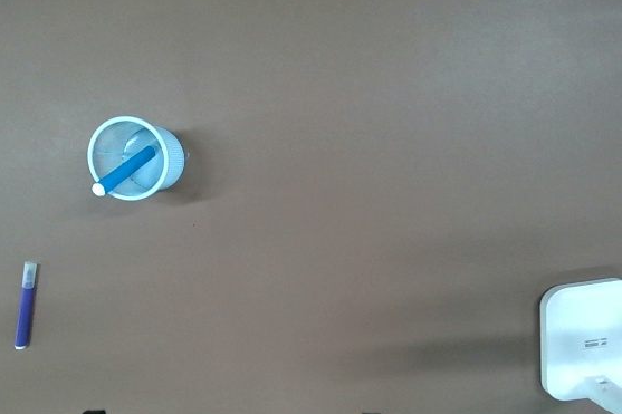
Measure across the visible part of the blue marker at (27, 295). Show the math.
Actual size ≈ 12.9 cm
Endpoints: (21, 348), (31, 262)
Size in the image = √((31 − 21)² + (348 − 262)²) = 87 px
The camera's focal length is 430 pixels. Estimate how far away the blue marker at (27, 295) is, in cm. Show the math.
Distance from the camera = focal length × actual size ÷ size in the image = 430 × 12.9 ÷ 87 = 63.8 cm
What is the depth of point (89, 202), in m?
0.58
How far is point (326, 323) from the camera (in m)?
0.61
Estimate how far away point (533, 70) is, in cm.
52.2
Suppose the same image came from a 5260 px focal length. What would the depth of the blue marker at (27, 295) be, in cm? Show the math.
Distance from the camera = focal length × actual size ÷ size in the image = 5260 × 12.9 ÷ 87 = 779.9 cm
